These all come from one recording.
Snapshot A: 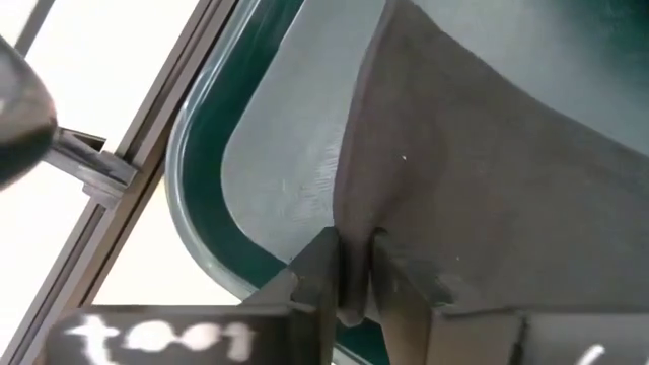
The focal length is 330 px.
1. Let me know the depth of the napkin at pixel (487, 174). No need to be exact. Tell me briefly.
Around 151 millimeters.
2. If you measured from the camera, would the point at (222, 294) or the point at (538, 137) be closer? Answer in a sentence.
The point at (538, 137) is closer to the camera.
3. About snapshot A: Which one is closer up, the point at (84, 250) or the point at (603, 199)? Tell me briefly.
Closer: the point at (603, 199)
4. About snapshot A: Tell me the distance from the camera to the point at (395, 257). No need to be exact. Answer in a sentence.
It's about 81 millimeters away.
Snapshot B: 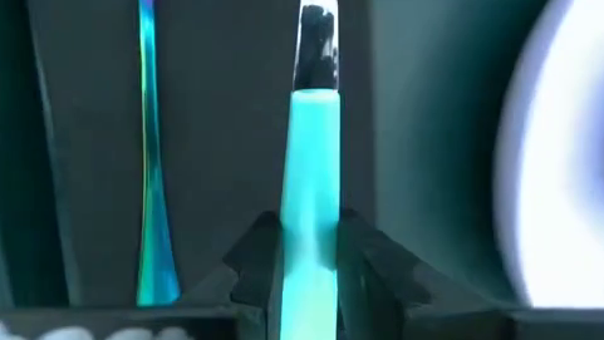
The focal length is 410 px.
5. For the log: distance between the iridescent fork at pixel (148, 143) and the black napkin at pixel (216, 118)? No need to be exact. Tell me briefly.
roughly 29 millimeters
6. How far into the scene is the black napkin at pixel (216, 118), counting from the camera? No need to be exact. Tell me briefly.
Looks like 164 millimeters.
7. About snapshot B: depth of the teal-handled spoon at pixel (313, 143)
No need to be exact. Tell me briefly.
Close to 94 millimeters.
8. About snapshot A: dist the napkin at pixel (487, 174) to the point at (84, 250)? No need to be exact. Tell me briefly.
Roughly 227 millimeters.
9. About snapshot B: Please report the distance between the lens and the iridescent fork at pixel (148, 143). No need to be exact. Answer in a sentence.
The iridescent fork at pixel (148, 143) sits about 156 millimeters away.
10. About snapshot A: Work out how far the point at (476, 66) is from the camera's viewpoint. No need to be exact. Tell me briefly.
About 158 millimeters from the camera.
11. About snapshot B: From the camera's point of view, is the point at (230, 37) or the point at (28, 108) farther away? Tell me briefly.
The point at (230, 37), by depth.
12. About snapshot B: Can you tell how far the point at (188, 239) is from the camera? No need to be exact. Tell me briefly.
Estimated at 168 millimeters.
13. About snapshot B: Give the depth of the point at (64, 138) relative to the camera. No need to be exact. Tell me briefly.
Around 146 millimeters.
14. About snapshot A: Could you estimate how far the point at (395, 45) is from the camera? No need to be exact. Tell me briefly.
Roughly 157 millimeters.
